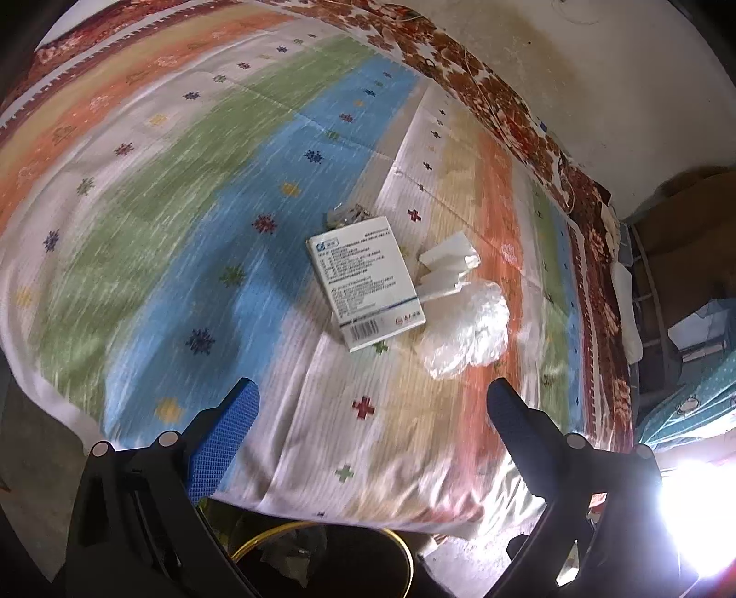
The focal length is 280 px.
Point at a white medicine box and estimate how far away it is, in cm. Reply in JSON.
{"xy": [365, 283], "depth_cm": 23.1}
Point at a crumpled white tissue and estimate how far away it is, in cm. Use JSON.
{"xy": [449, 262], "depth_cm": 27.9}
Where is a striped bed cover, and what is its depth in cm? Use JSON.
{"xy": [160, 207], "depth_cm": 18.9}
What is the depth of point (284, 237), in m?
0.246
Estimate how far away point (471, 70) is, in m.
0.655
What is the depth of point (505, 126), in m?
0.692
